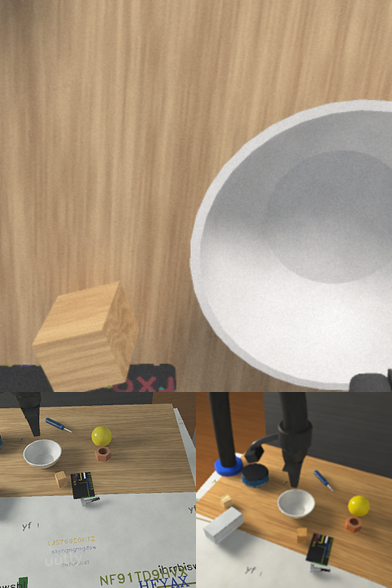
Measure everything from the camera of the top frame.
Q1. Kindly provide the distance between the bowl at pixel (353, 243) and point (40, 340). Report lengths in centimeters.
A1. 11.5 cm

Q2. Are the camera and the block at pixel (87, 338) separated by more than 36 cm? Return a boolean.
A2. false

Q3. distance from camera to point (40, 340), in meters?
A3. 0.200 m

